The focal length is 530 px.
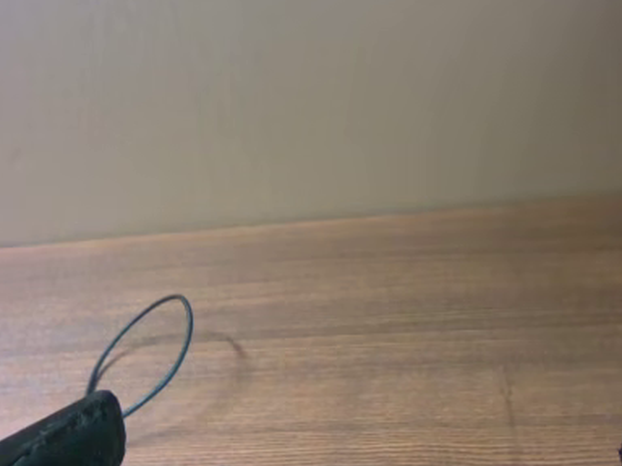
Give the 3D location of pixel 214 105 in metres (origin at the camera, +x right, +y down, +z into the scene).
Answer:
(-0.105, -0.143, 0.610)

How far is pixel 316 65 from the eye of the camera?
57.3 cm

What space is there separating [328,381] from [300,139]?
31.5 cm

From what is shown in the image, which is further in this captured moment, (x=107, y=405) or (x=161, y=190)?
(x=161, y=190)

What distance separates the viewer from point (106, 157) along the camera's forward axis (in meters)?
0.658

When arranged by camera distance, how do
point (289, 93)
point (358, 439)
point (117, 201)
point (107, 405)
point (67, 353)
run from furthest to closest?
point (117, 201) → point (289, 93) → point (67, 353) → point (358, 439) → point (107, 405)

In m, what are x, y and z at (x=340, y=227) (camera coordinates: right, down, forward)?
(0.037, -0.007, 0.614)

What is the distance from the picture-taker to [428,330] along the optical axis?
1.353 feet

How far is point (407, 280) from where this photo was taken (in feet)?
1.594

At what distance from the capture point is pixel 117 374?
0.437 m

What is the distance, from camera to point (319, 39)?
560 mm

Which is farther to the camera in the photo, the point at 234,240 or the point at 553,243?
the point at 234,240

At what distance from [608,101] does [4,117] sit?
687 mm

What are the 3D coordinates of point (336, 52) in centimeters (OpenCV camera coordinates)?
(2.9, -19.4, 56.4)

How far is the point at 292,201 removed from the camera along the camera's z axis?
2.127ft

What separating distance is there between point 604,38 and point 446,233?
0.266 m

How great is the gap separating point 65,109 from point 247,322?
354mm

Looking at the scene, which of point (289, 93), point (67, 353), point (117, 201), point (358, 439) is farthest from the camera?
point (117, 201)

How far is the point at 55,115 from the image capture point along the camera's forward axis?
2.108 ft

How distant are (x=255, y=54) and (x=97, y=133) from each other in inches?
8.34

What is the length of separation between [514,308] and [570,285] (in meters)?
0.061

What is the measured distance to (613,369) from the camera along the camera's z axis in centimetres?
33.5

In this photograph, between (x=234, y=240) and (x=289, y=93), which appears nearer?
(x=289, y=93)
